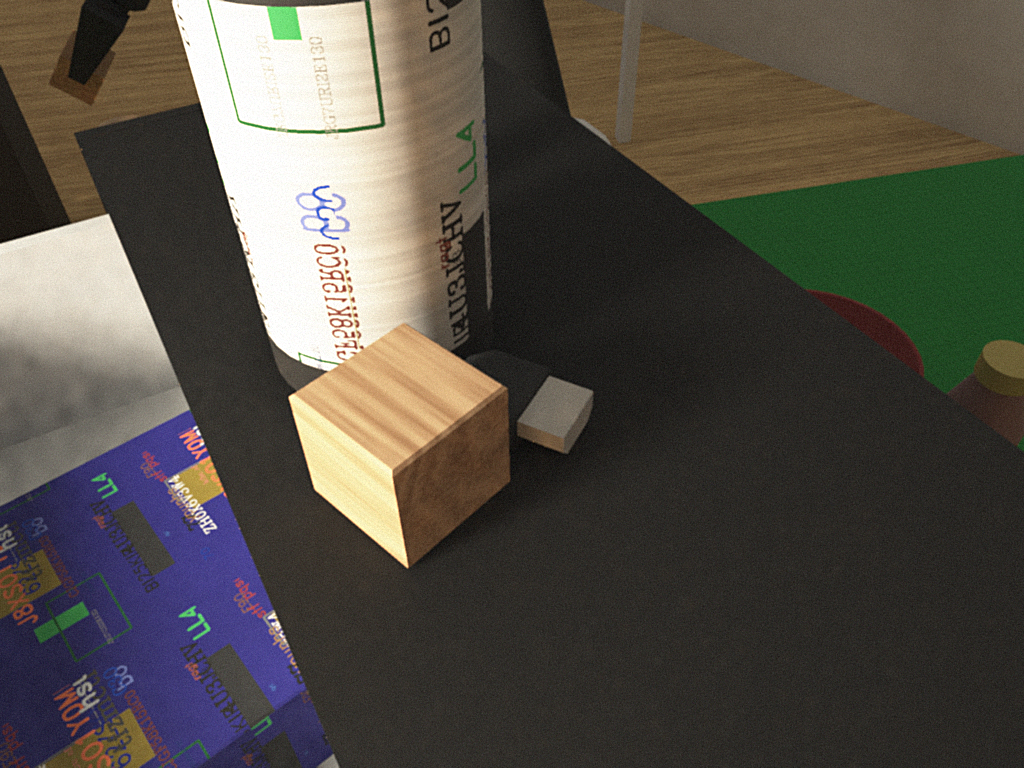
camera proximity pixel (781,84) vs the block at (405,440) ... the block at (405,440)
camera range to pixel (892,348) ... 62.6 cm
camera range to pixel (245,642) ... 27.5 cm
